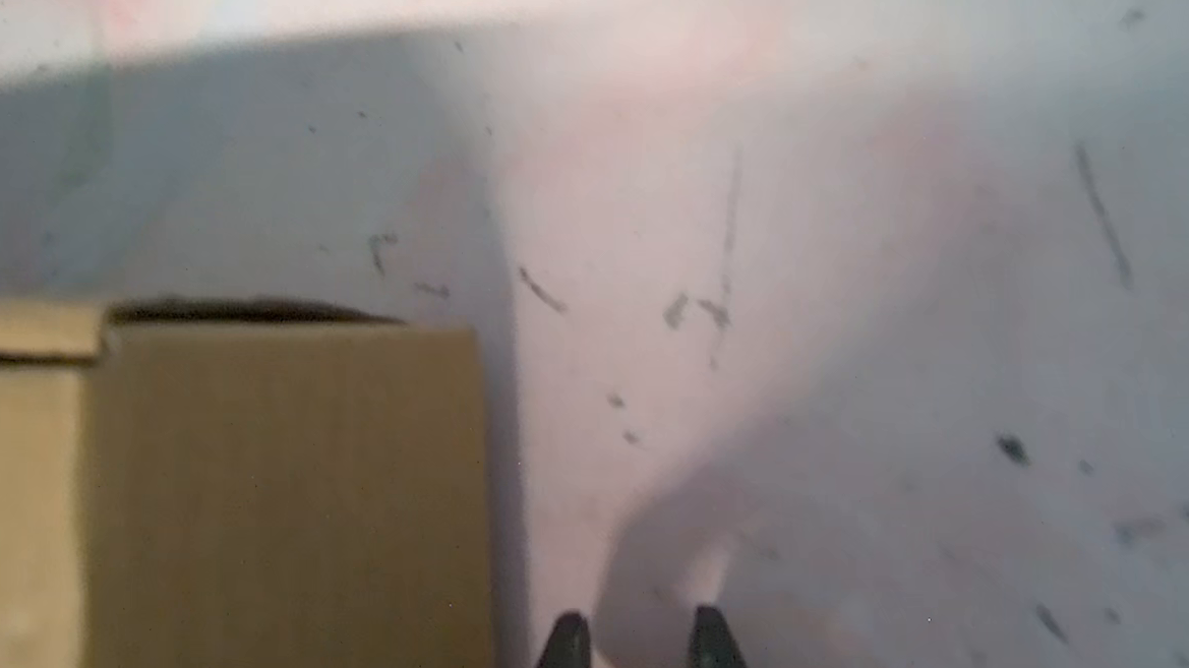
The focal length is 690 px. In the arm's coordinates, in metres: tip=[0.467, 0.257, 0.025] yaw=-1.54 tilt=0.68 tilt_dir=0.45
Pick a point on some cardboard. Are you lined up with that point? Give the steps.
Cardboard: at (60, 566)
Spot straight below the gripper: (639, 627)
Offset right in the image ≈ -0.033 m
Offset up in the image ≈ 0.021 m
Image right, in the arm's axes = (cos(yaw), sin(yaw)) = (cos(-1.54), sin(-1.54)) = (0.031, -1.000)
Image up, in the arm's axes = (-sin(yaw), cos(yaw)) = (1.000, 0.031)
Move = offset right × image right + offset up × image up = -0.033 × (0.031, -1.000) + 0.021 × (1.000, 0.031) = (0.020, 0.034) m
New position = tip + move = (0.467, 0.257) + (0.020, 0.034) = (0.487, 0.291) m
Length of the move = √(0.020² + 0.034²) = 0.039 m
Lined up (within 0.02 m)? 0.039 ≥ 0.02, so no
